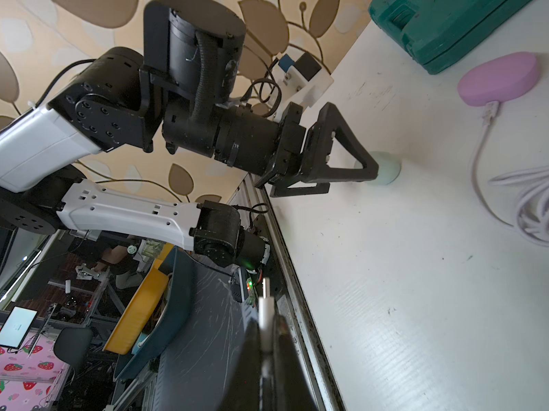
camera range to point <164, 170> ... 63.3 centimetres
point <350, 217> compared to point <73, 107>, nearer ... point <73, 107>
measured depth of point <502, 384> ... 17.2 centimetres
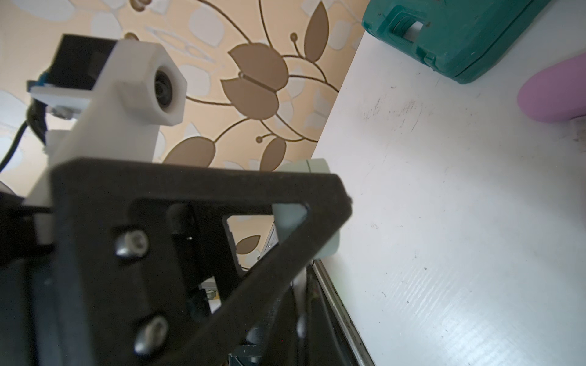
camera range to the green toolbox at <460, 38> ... 20.2 centimetres
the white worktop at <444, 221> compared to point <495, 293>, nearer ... point <495, 293>
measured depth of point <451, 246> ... 21.3 centimetres
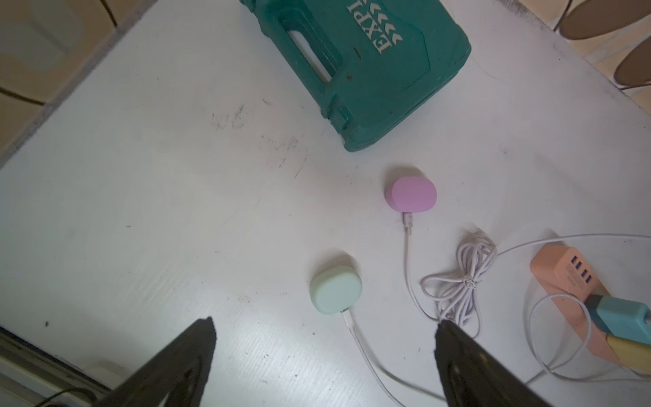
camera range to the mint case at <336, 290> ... 25.8 centimetres
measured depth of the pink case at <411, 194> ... 27.2 centimetres
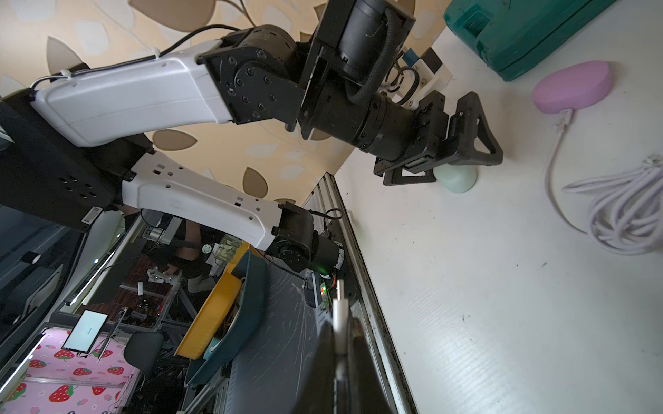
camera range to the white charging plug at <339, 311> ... 8.7 centimetres
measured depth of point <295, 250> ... 37.1 centimetres
